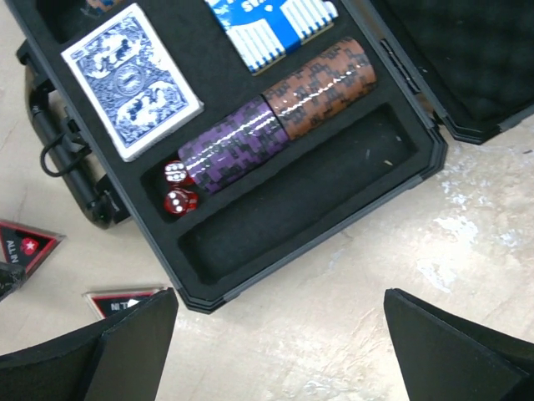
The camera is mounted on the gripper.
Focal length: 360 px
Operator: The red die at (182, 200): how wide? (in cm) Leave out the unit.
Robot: 2.3
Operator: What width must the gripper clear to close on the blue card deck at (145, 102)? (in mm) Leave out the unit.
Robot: 65
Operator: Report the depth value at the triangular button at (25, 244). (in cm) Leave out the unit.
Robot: 31.6
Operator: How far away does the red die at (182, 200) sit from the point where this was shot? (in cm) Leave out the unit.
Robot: 25.8
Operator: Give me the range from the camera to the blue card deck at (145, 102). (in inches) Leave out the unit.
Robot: 9.8
